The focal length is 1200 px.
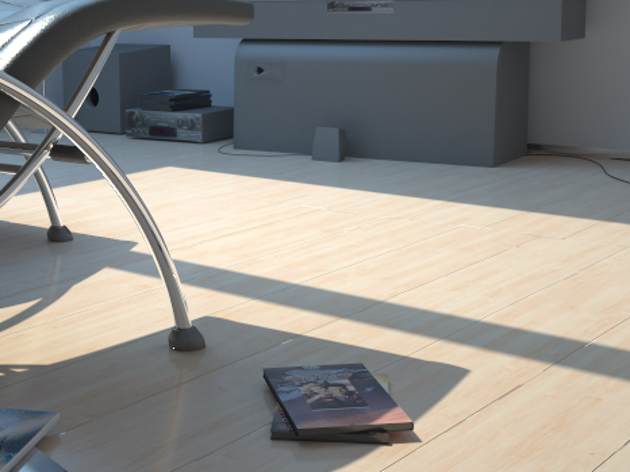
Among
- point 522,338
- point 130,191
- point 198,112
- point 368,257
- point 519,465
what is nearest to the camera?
point 519,465

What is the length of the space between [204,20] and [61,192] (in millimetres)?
1929

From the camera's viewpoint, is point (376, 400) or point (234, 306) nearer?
point (376, 400)

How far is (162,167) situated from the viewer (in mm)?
4862

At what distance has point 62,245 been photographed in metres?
3.38

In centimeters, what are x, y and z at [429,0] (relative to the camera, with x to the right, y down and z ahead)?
(46, -95, 487)

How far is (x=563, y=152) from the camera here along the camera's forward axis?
5163 mm

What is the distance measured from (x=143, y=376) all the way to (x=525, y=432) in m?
0.70

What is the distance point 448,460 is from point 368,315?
821mm

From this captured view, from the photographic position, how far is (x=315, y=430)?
1.94 meters

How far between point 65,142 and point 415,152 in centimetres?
173

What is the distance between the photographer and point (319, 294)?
9.41ft

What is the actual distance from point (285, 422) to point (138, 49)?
4.26 meters

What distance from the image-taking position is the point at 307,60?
515 centimetres

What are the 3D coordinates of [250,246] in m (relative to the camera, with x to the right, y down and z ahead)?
(-0.18, 0.03, 3.38)

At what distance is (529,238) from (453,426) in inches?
61.1

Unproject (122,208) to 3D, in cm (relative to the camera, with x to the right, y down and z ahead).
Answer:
(-64, -9, 394)

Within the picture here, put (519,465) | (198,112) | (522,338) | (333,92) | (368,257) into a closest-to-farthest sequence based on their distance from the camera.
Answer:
(519,465), (522,338), (368,257), (333,92), (198,112)

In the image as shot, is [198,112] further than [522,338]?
Yes

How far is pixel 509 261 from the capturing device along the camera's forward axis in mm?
3216

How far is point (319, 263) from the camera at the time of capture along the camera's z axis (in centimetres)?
319

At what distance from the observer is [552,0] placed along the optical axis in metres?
4.64

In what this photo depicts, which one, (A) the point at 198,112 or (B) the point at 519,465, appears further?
(A) the point at 198,112
